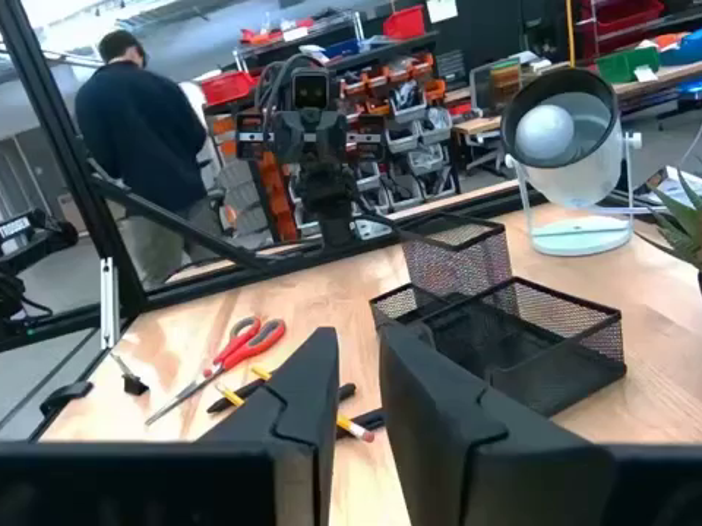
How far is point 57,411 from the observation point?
0.515 meters

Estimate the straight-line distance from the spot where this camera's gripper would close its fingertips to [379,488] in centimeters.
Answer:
23.9

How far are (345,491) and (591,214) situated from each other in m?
0.509

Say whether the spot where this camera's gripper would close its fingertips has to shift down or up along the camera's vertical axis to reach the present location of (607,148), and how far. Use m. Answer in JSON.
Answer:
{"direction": "up", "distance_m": 0.130}

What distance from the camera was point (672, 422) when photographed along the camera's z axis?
1.007ft

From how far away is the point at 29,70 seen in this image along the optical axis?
626 millimetres

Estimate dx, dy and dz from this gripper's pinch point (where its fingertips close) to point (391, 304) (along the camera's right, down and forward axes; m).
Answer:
(0.039, 0.024, 0.384)

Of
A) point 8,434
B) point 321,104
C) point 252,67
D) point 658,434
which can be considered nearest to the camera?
point 658,434

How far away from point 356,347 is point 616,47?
4251 mm

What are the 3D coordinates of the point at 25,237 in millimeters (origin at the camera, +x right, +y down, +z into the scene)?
(-563, -45, 766)

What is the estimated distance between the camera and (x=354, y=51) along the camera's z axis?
2.220m

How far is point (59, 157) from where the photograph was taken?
0.659m

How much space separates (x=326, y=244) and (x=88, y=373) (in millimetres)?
390

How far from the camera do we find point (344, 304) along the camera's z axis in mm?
590

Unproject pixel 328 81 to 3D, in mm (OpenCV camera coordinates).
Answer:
(-29, -224, 582)

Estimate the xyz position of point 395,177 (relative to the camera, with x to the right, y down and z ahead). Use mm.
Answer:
(206, -407, 2280)

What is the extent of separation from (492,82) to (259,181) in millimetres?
1325

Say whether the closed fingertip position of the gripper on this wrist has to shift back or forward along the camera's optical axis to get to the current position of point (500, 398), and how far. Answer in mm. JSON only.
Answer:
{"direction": "back", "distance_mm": 38}

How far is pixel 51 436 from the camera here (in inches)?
18.31

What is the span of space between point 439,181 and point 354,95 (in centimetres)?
56.7

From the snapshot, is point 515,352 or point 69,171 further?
point 69,171

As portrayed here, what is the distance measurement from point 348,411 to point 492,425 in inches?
13.59

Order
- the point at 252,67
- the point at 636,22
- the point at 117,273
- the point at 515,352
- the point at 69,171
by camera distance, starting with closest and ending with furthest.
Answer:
the point at 515,352 < the point at 69,171 < the point at 117,273 < the point at 252,67 < the point at 636,22

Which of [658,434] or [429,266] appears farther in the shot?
[429,266]

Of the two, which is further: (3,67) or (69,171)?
(3,67)

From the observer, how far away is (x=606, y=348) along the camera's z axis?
341mm

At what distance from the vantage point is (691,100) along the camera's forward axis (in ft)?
12.376
